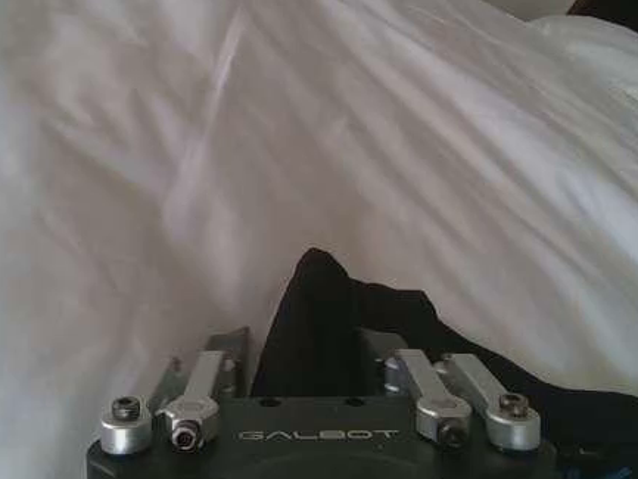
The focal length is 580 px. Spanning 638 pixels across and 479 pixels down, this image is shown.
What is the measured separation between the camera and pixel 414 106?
49.2 cm

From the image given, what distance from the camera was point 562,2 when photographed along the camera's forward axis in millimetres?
3212

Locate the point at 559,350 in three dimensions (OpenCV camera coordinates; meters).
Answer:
(0.124, 0.057, 0.315)

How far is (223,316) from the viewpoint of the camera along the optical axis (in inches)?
8.58

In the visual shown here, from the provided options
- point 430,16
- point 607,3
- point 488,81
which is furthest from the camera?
point 607,3

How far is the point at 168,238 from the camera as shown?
231 millimetres

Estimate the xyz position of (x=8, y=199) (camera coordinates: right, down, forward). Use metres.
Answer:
(-0.115, -0.015, 0.205)

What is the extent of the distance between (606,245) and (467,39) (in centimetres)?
38.8

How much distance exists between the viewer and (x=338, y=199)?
1.054ft

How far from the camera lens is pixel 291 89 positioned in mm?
397

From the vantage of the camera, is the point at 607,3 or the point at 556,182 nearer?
the point at 556,182

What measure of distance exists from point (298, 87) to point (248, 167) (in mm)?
129

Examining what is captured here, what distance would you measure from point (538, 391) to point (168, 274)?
18.3cm

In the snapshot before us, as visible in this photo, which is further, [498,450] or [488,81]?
[488,81]

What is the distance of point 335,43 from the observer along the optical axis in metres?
0.52

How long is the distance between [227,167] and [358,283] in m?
0.09

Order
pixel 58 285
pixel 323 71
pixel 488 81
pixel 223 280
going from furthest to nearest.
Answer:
1. pixel 488 81
2. pixel 323 71
3. pixel 223 280
4. pixel 58 285

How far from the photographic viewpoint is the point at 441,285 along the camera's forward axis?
30.9 cm

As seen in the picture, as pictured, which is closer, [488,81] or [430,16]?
[488,81]

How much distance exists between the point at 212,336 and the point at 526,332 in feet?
0.59

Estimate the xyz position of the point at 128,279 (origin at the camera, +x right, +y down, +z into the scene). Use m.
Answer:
(-0.069, 0.014, 0.206)

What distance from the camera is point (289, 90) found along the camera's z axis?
394 millimetres
